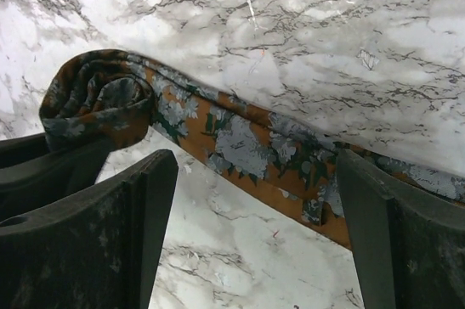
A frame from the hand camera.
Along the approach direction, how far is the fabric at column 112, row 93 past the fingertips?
about 8.9 cm

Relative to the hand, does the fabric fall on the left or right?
left

